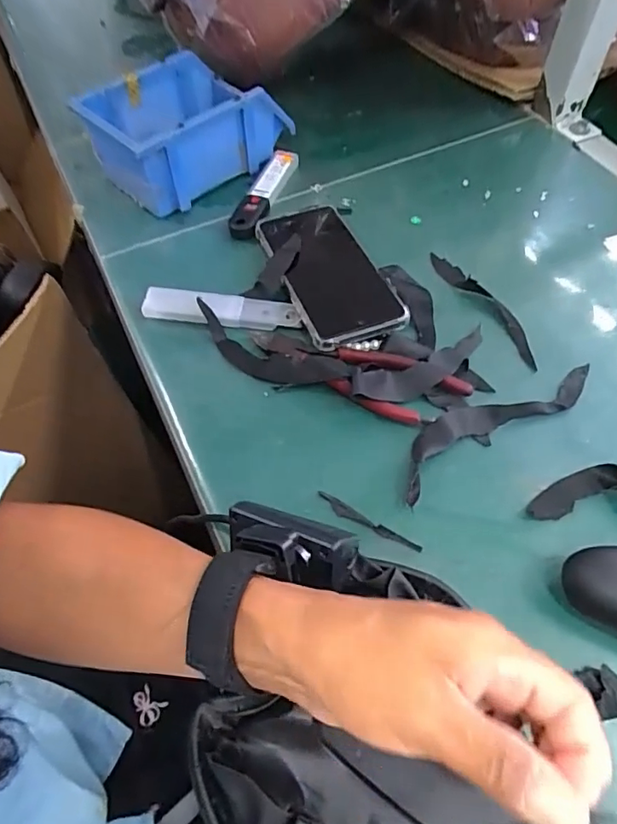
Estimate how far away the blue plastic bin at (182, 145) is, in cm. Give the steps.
Edges: (108, 178), (268, 94)
Real size ≈ 18.2 cm
Apparent size = √((268 − 108)² + (178 − 94)²) = 181 px
Focal length ≈ 530 px
Distance = focal length × real size / apparent size = 530 × 18.2 / 181 = 53.3 cm
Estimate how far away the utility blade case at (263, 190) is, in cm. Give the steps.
Edges: (288, 152), (234, 239)
Real size ≈ 10.1 cm
Apparent size = √((288 − 234)² + (239 − 152)²) = 102 px
Distance = focal length × real size / apparent size = 530 × 10.1 / 102 = 52.5 cm
